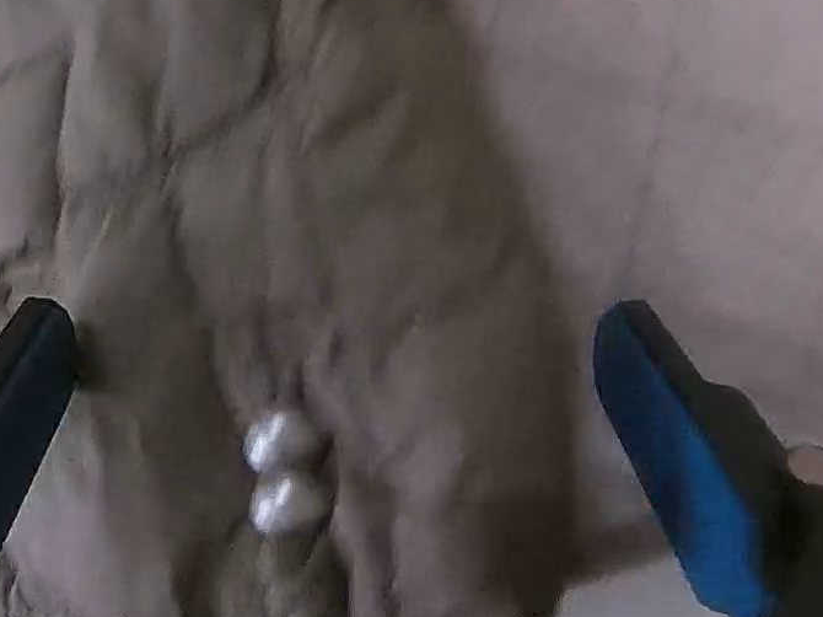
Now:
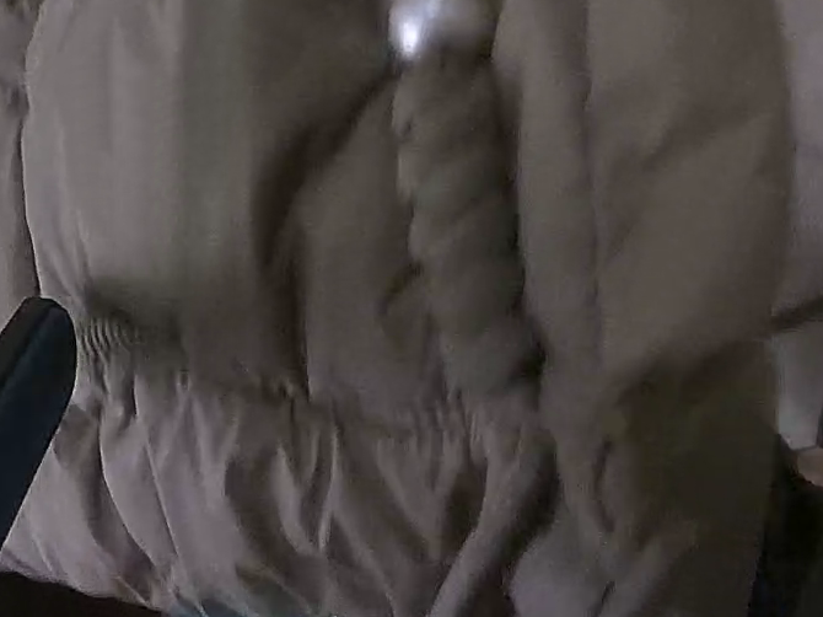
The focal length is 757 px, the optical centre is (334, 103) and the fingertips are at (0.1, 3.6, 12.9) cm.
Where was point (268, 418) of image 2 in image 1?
out of view
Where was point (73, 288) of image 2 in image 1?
[45, 587]
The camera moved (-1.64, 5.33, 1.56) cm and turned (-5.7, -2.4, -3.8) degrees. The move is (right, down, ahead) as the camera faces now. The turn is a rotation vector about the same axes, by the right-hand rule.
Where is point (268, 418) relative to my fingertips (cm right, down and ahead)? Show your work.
Match in image 1: out of view, so can't triangulate
Depth by eye ≈ 9.5 cm
Right of the camera ≈ -0.9 cm
Down from the camera ≈ 4.2 cm
Offset = (right, down, depth) − fingertips = (-0.9, 4.2, 9.5) − (0.1, 3.6, 12.9) = (-1.0, 0.6, -3.4) cm
Between the fingers? maybe
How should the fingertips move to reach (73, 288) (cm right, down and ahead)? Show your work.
Match in image 1: (45, 587)
Lens distortion: too large to triangulate
Depth by eye ≈ 12.4 cm
Right of the camera ≈ -4.6 cm
Down from the camera ≈ 3.2 cm
Offset = (right, down, depth) − fingertips = (-4.6, 3.2, 12.4) − (0.1, 3.6, 12.9) = (-4.7, -0.4, -0.5) cm
Between the fingers? maybe
